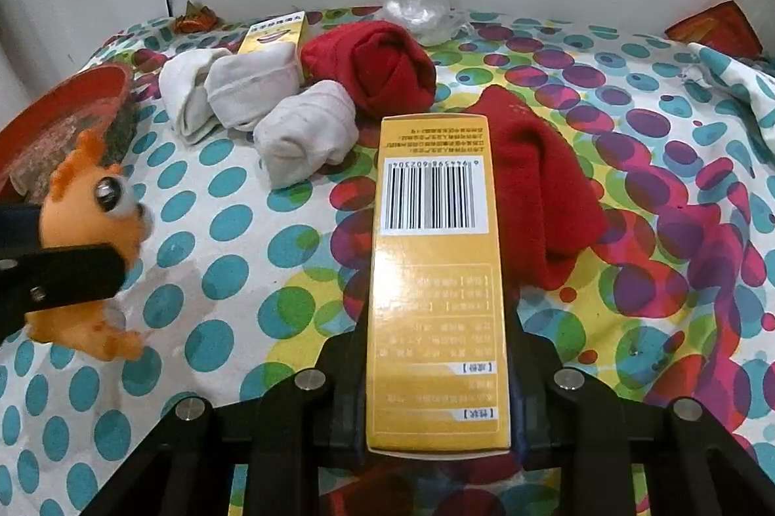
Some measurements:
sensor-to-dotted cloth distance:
0.137 metres
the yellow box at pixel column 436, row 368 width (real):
0.029 metres
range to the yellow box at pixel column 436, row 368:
0.078 metres
